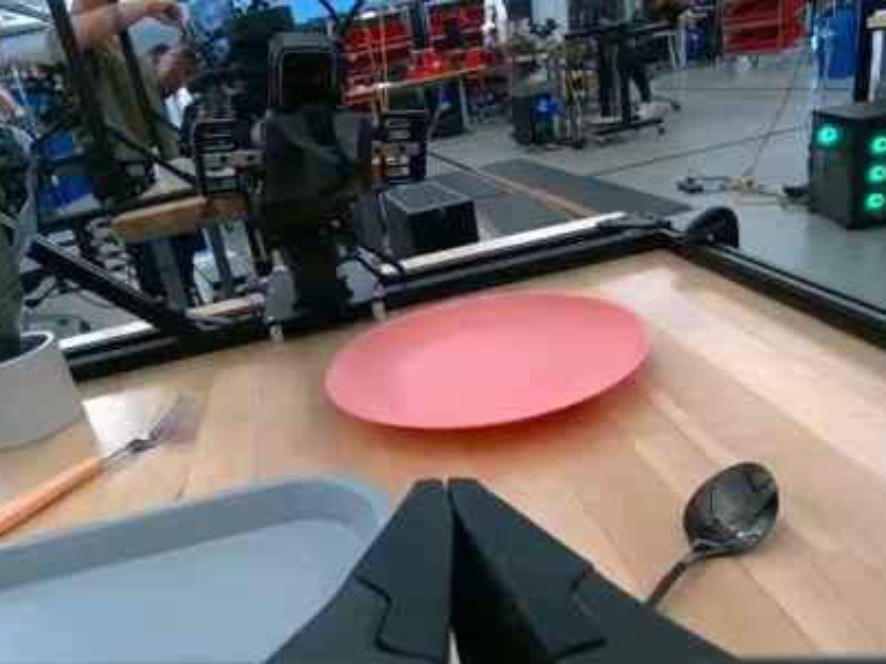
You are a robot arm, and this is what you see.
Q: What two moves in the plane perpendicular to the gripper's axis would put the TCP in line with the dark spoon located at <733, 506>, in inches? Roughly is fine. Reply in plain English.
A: To line the gripper up with the dark spoon located at <733, 506> in its own frame, it should move 6 inches right and 5 inches down.
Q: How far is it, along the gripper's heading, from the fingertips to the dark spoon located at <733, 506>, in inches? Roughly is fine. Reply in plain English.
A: Along where the gripper points, the separation between its tips and the dark spoon located at <733, 506> is 8 inches.
